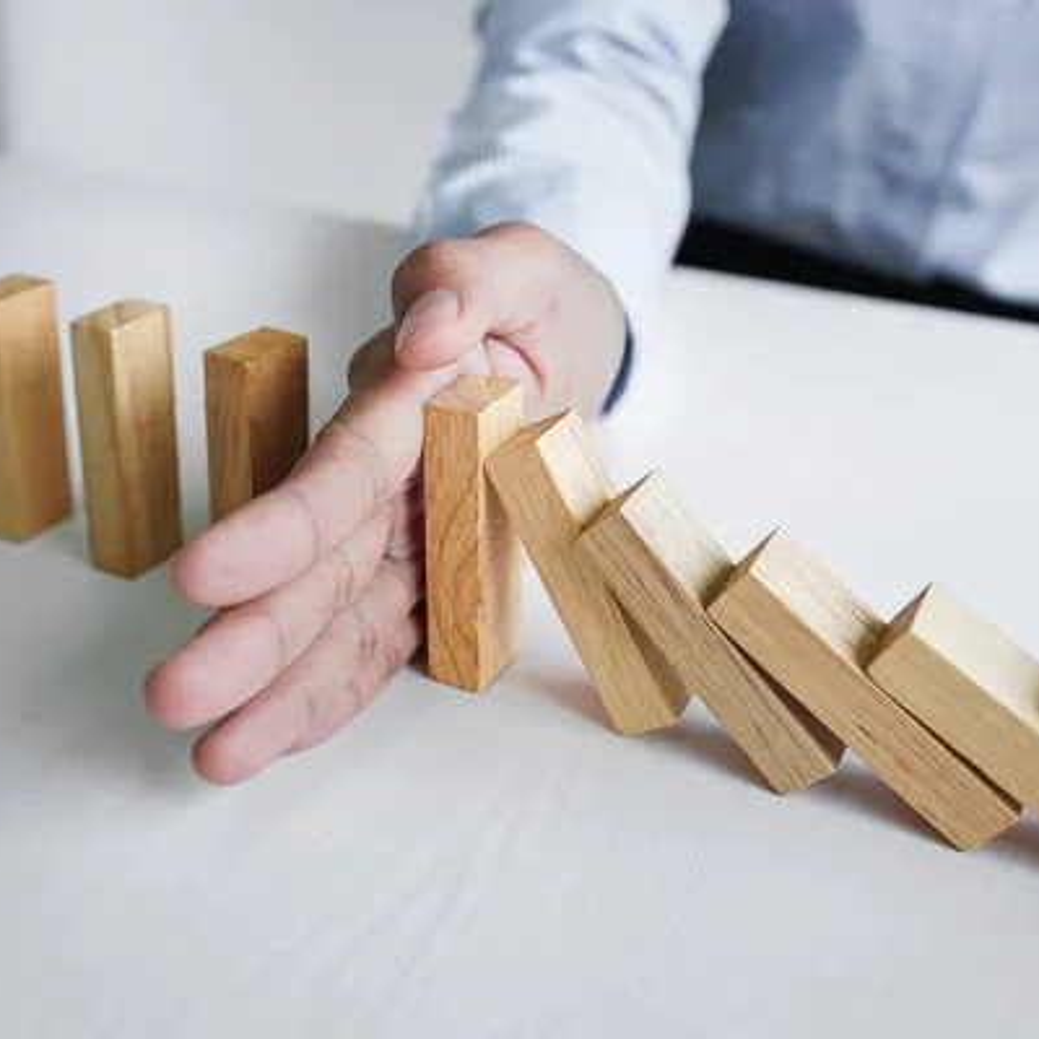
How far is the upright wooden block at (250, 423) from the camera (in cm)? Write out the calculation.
Opposite edges: (254, 329), (259, 495)
True size ≈ 6.2 cm
Apparent size = sqrt((259 - 254)^2 + (495 - 329)^2) = 166 px
Focal length ≈ 1390 px
Distance = focal length * true size / apparent size = 1390 * 6.2 / 166 = 51.9 cm
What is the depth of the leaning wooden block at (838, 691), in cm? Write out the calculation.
Opposite edges: (737, 565), (1014, 823)
True size ≈ 11.2 cm
Apparent size = sqrt((1014 - 737)^2 + (823 - 565)^2) = 379 px
Distance = focal length * true size / apparent size = 1390 * 11.2 / 379 = 41.1 cm
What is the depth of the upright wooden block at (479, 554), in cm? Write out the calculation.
Opposite edges: (475, 375), (465, 691)
True size ≈ 10.7 cm
Apparent size = sqrt((475 - 465)^2 + (691 - 375)^2) = 316 px
Distance = focal length * true size / apparent size = 1390 * 10.7 / 316 = 47.1 cm
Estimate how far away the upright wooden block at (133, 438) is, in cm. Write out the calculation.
Opposite edges: (119, 301), (135, 577)
True size ≈ 10.9 cm
Apparent size = sqrt((135 - 119)^2 + (577 - 301)^2) = 276 px
Distance = focal length * true size / apparent size = 1390 * 10.9 / 276 = 54.9 cm
